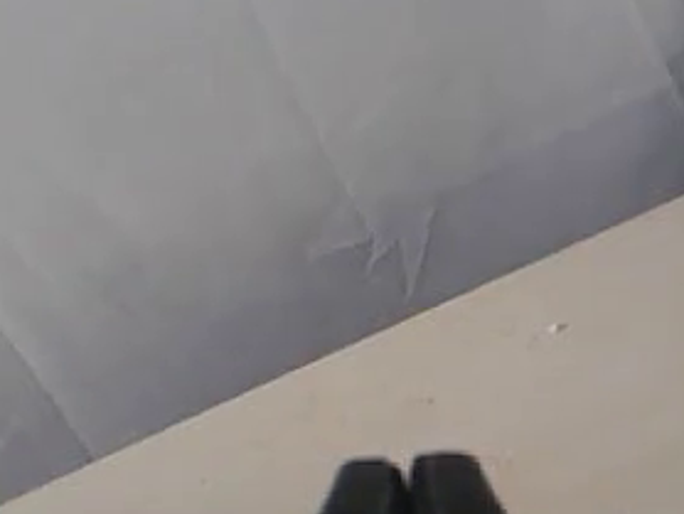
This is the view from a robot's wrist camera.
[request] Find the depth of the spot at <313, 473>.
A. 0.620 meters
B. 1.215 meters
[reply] A
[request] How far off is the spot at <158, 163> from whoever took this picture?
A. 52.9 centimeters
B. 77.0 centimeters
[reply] B
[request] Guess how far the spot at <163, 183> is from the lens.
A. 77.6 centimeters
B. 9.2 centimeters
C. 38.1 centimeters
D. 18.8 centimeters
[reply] A
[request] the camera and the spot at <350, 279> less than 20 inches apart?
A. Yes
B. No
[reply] B
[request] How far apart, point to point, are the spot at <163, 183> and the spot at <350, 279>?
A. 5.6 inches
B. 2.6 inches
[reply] A
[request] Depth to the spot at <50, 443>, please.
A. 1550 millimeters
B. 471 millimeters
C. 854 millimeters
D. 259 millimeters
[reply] C
